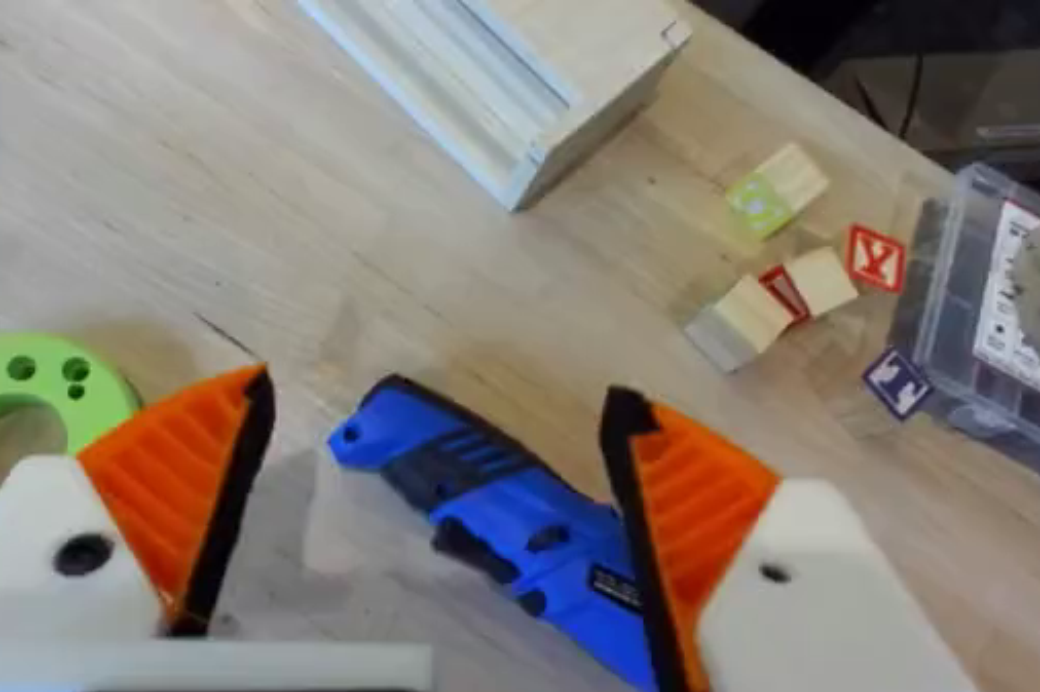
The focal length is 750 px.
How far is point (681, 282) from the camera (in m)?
0.38
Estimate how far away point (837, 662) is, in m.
0.14
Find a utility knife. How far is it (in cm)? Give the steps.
Pixel: (496, 516)
Opposite edges: (489, 575), (559, 476)
Size in pixels = √((559 - 489)² + (575 - 476)²) = 121 px
Real size ≈ 4.7 cm
Depth = focal length · real size / size in pixels = 750 · 4.7 / 121 = 29.1 cm
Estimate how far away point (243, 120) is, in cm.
35.8
